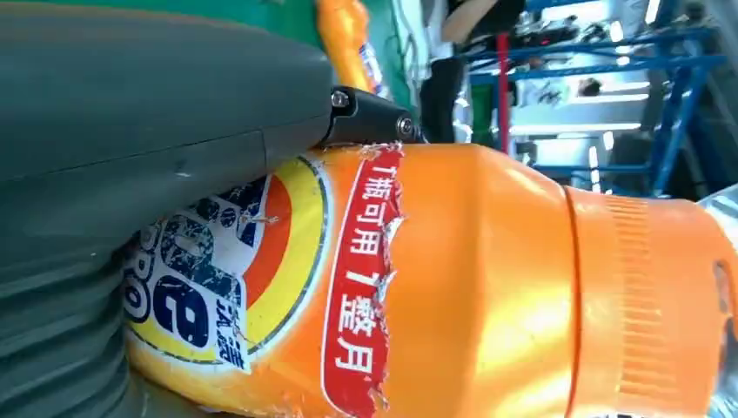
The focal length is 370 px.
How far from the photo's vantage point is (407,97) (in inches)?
33.82

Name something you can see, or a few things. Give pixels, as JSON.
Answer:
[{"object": "bottle", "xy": [453, 288]}]
